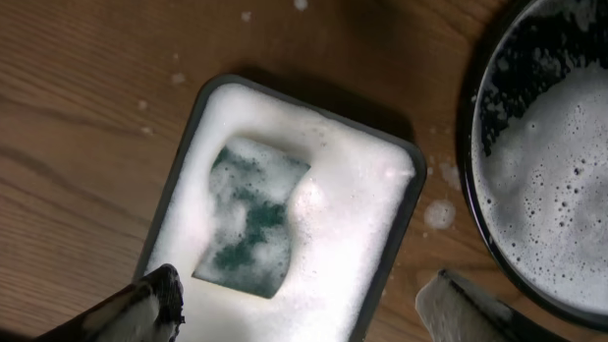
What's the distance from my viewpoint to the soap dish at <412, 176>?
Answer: Estimated at 0.259 m.
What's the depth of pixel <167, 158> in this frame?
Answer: I'd say 0.276 m.
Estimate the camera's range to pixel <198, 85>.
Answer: 0.274 m.
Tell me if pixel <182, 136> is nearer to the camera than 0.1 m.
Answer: No.
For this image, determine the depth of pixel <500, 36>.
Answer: Somewhere near 0.280 m.
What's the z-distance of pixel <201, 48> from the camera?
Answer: Around 0.272 m.
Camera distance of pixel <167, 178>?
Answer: Approximately 0.263 m.
